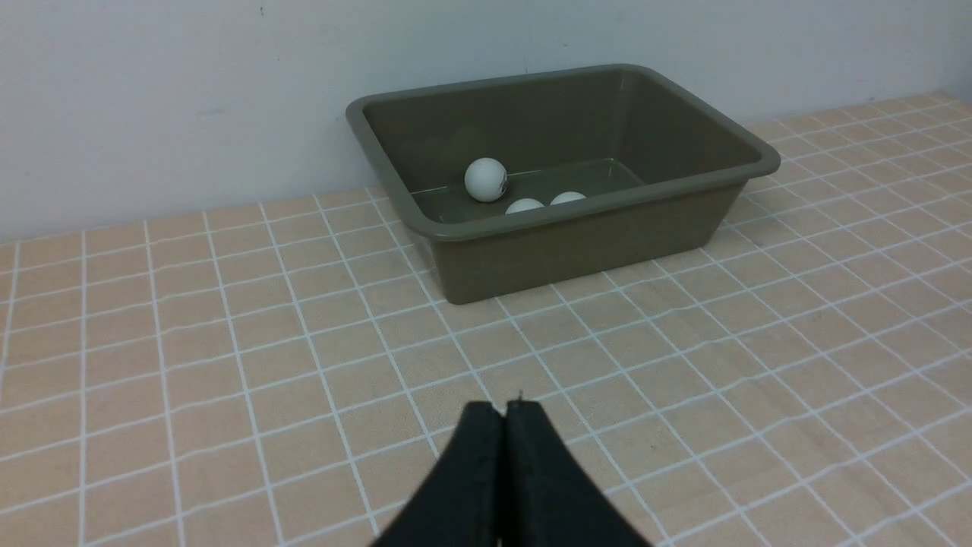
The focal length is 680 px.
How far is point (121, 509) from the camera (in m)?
0.377
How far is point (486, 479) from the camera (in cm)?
8.9
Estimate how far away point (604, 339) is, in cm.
50.0
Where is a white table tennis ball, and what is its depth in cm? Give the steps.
Position in the image: (487, 172)
Endpoints: (486, 158), (486, 201)
Size in pixels = 201 - 158 = 43 px
Actual size ≈ 3.9 cm
Distance = focal length * actual size / size in pixels = 680 * 3.9 / 43 = 61.7 cm
